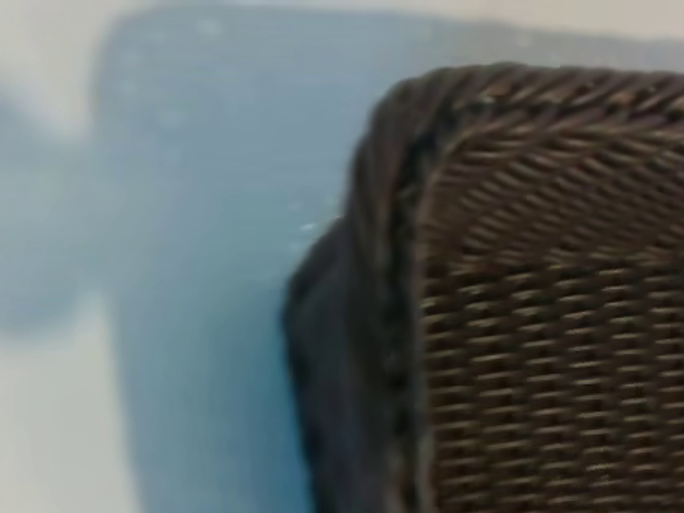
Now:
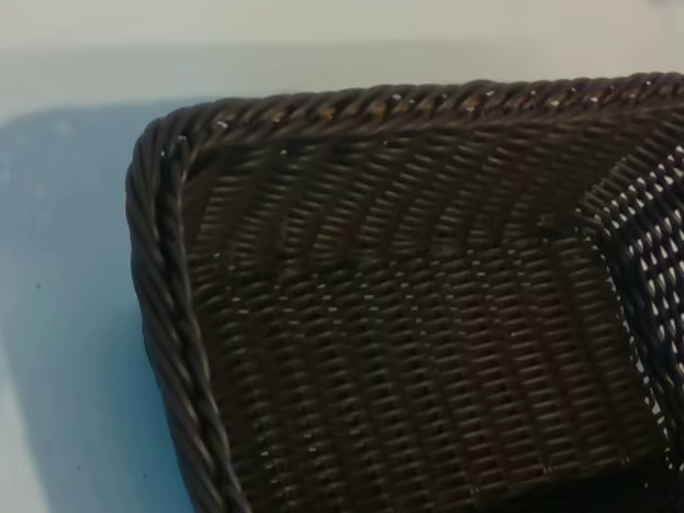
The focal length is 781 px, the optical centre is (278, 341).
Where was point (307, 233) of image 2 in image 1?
moved
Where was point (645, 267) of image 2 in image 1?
out of view
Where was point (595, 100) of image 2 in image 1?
out of view
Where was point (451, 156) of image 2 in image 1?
moved
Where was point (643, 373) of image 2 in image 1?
out of view
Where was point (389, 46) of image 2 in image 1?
out of view
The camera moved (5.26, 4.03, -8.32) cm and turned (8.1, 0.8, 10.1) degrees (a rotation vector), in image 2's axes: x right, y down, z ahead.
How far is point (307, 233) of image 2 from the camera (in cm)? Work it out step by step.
Same point in image 1: it moved, so can't triangulate
Estimated depth ≈ 12.7 cm
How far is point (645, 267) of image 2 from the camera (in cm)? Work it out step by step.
Same point in image 1: out of view, so can't triangulate
Estimated depth ≈ 14.8 cm
